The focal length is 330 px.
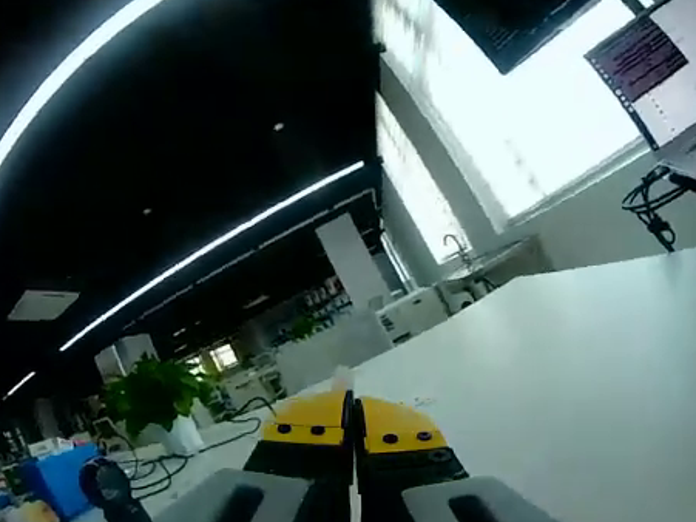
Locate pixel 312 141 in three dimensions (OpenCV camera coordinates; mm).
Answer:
(-391, -1273, 3332)

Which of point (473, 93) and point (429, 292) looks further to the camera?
point (429, 292)

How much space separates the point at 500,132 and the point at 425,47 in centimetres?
75.7

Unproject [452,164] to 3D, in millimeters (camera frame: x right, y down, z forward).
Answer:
(718, -658, 2099)

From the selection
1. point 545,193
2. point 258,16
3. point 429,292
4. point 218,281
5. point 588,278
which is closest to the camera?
point 588,278

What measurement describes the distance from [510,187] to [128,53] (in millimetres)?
2525

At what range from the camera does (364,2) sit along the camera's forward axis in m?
1.909

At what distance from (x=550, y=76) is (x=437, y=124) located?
1221 millimetres

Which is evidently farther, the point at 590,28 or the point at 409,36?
the point at 409,36

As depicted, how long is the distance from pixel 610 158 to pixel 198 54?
7.888ft

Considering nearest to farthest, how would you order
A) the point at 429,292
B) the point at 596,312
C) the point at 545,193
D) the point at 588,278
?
the point at 596,312 → the point at 588,278 → the point at 545,193 → the point at 429,292

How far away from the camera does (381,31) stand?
2.162 meters

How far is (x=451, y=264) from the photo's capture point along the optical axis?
3.456m

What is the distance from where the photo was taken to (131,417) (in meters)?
0.696

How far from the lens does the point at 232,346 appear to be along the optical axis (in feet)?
16.218

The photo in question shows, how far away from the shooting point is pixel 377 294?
5.196m

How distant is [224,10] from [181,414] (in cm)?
215.8

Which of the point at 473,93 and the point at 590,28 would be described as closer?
the point at 590,28

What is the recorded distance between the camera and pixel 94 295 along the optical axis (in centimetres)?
360.2

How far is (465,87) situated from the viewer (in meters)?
1.554

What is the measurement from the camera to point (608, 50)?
0.354 m

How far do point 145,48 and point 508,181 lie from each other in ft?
7.916

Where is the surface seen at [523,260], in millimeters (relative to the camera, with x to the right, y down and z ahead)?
(990, 8, 1665)
